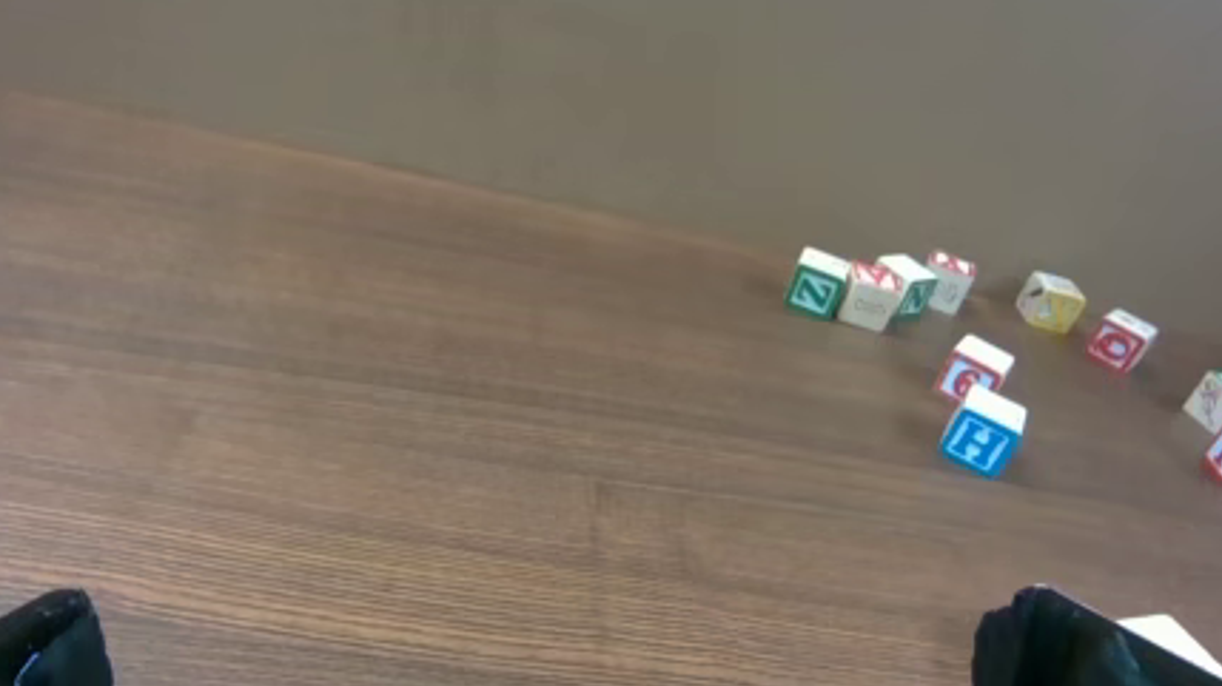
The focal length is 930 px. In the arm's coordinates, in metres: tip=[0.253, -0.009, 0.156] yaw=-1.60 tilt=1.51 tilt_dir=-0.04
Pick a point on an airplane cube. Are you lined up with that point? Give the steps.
Airplane cube: at (984, 436)
Going straight down, the gripper lands: below the image
Offset right in the image ≈ 0.253 m
Offset up in the image ≈ 0.303 m
Image right, in the arm's axes = (cos(yaw), sin(yaw)) = (cos(-1.60), sin(-1.60)) = (-0.029, -1.000)
Image up, in the arm's axes = (-sin(yaw), cos(yaw)) = (1.000, -0.029)
Move = offset right × image right + offset up × image up = 0.253 × (-0.029, -1.000) + 0.303 × (1.000, -0.029) = (0.296, -0.262) m
Target = tip + move = (0.253, -0.009) + (0.296, -0.262) = (0.549, -0.271) m
Length of the move = √(0.296² + (-0.262)²) = 0.395 m
Lined up (within 0.02 m)? 0.395 ≥ 0.02, so no
